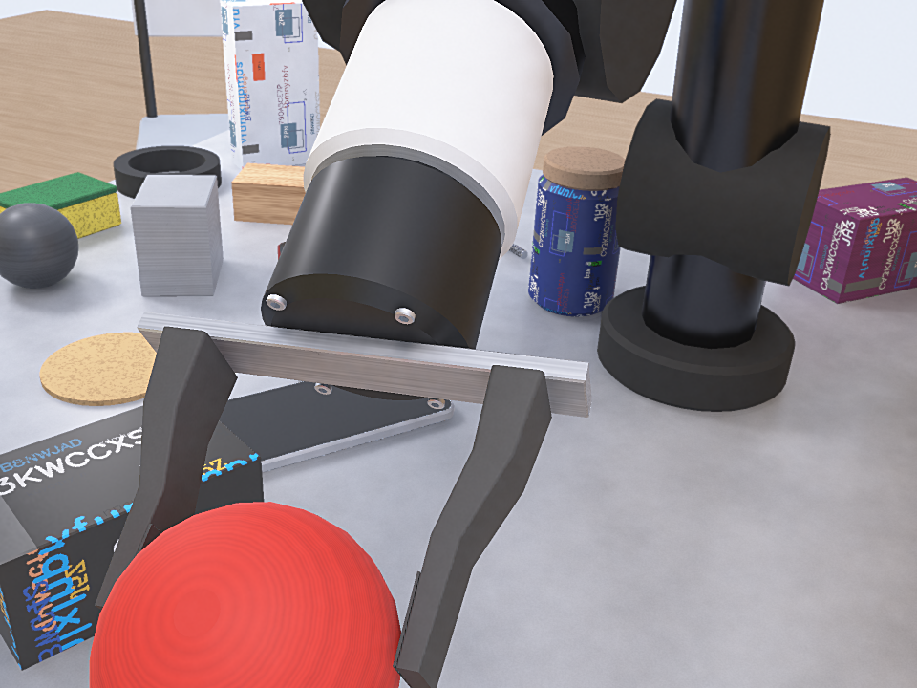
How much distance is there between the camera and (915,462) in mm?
597

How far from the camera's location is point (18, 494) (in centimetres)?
43.2

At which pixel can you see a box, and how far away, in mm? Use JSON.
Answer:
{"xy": [270, 80], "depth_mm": 987}

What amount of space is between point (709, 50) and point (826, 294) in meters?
0.332

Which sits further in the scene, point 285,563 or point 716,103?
point 716,103

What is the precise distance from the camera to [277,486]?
546 mm

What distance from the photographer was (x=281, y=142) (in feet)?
3.357

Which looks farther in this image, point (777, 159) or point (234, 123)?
point (234, 123)

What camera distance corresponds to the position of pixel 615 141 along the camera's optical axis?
4179 mm

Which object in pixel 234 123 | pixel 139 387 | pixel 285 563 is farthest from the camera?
pixel 234 123

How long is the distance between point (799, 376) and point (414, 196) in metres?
0.516

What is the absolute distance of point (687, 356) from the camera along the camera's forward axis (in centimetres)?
63.2

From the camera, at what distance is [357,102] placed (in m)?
0.260

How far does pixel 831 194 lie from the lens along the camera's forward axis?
809 millimetres

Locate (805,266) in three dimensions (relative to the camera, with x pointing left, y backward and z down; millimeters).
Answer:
(-301, -820, -67)

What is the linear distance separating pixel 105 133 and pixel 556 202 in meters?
3.672

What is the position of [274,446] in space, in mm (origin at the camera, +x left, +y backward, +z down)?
(110, -567, 61)

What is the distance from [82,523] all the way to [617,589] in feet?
0.855
